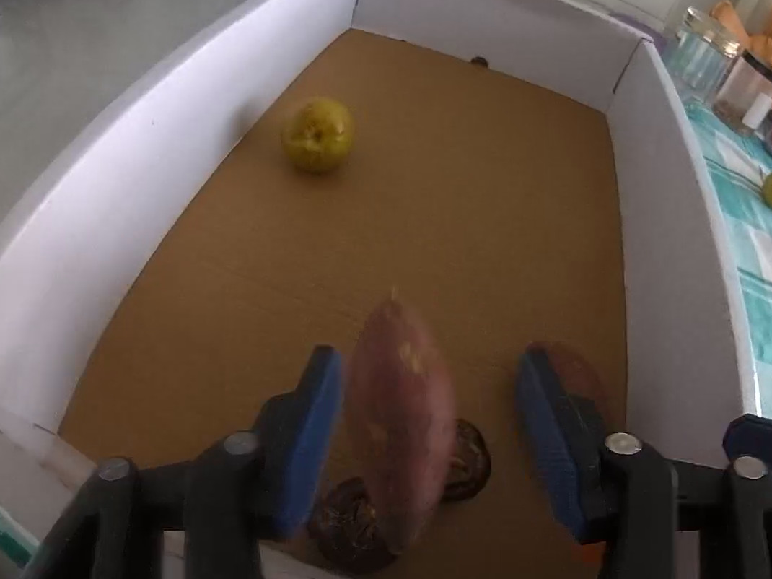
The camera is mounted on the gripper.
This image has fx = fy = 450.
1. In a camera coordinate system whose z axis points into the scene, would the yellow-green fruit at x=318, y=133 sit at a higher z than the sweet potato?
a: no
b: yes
b
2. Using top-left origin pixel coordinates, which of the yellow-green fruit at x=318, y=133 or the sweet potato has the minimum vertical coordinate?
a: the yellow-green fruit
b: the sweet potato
a
